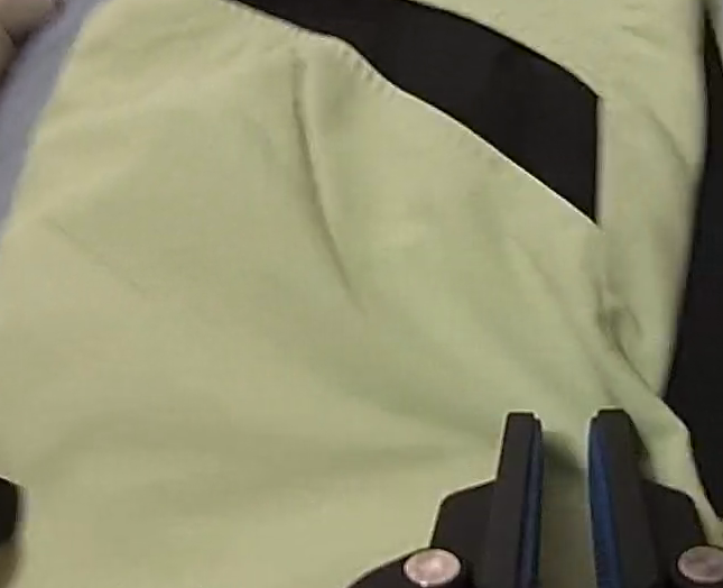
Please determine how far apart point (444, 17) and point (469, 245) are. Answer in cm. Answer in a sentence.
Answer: Point (444, 17) and point (469, 245) are 8.5 cm apart.
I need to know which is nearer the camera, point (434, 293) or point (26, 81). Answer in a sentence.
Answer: Looking at point (434, 293) and point (26, 81), what sits nearer the lens is point (434, 293).
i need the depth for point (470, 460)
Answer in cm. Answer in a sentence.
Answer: Measured from the camera, point (470, 460) is 12.5 cm away.
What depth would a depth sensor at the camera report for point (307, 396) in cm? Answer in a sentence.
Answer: In this image, the depth of point (307, 396) is roughly 14.8 cm.
